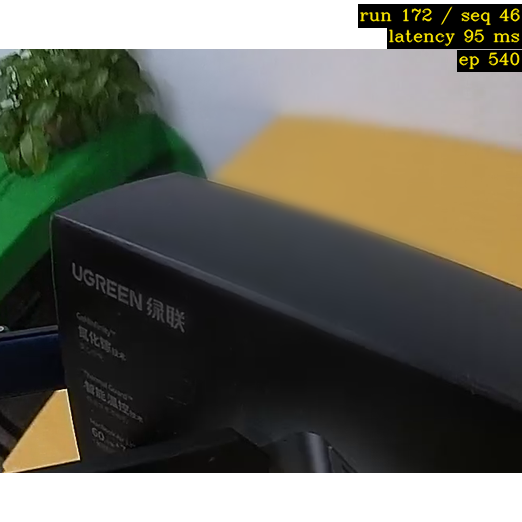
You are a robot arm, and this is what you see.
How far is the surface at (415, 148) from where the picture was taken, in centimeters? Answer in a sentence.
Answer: The estimated depth of the surface at (415, 148) from the camera is 78.2 centimetres.
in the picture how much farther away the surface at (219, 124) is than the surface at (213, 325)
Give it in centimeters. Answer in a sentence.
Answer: From the viewpoint, the surface at (219, 124) is farther than the surface at (213, 325) by approximately 95.9 centimetres.
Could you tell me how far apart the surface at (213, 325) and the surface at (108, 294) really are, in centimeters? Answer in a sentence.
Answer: A string stretched from the surface at (213, 325) to the surface at (108, 294) would measure 2.6 centimetres.
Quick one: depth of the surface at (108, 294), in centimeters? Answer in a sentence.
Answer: In camera coordinates, the surface at (108, 294) has a depth of 9.8 centimetres.
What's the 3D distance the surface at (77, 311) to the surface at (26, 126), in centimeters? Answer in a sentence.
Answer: Between the surface at (77, 311) and the surface at (26, 126), the distance is 105.5 centimetres.
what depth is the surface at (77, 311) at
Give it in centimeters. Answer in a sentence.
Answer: From the viewpoint of this photo, the surface at (77, 311) is 10.5 centimetres away.
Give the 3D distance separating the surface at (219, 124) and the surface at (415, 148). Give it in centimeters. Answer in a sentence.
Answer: distance from the surface at (219, 124) to the surface at (415, 148) is roughly 45.3 centimetres
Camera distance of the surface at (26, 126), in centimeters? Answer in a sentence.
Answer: The surface at (26, 126) has a depth from the camera of 98.2 centimetres.
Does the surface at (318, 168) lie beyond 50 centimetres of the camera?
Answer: Yes
